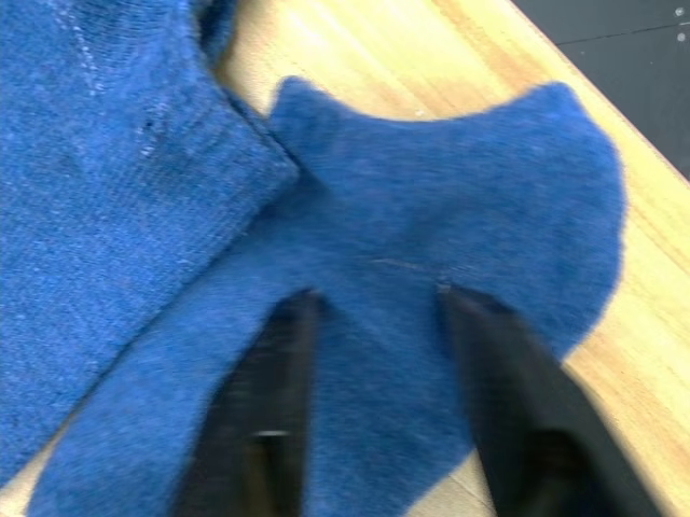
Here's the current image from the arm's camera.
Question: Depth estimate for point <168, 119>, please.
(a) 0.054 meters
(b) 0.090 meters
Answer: b

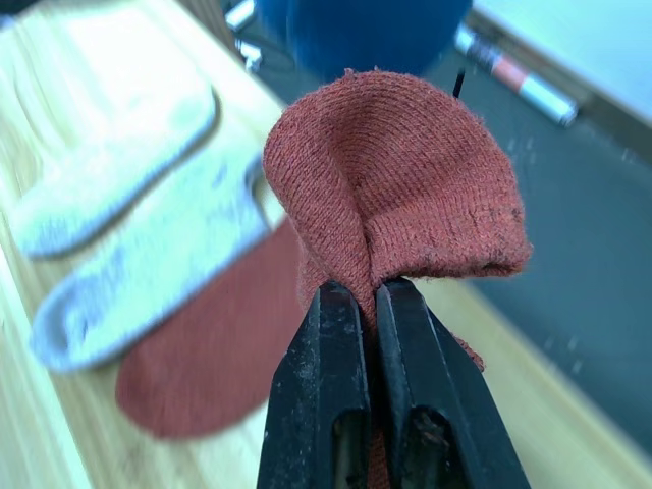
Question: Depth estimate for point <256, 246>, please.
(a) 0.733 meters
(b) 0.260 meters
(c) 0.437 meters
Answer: b

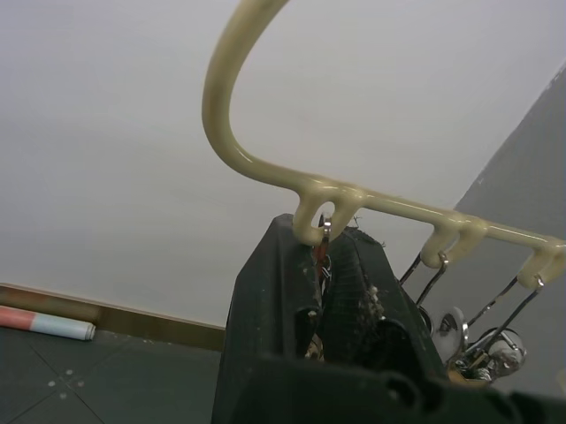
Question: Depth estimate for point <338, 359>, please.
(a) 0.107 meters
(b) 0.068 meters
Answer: b

